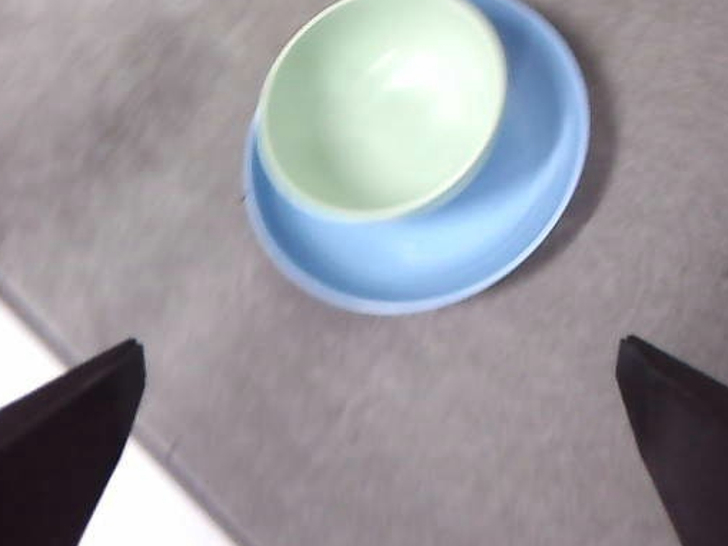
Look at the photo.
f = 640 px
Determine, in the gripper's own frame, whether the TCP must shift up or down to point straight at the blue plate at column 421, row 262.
down
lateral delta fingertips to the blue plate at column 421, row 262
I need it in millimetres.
right: 22
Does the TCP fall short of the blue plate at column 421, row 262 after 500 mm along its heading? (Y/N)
N
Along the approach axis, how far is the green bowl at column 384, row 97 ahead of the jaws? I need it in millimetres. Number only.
281
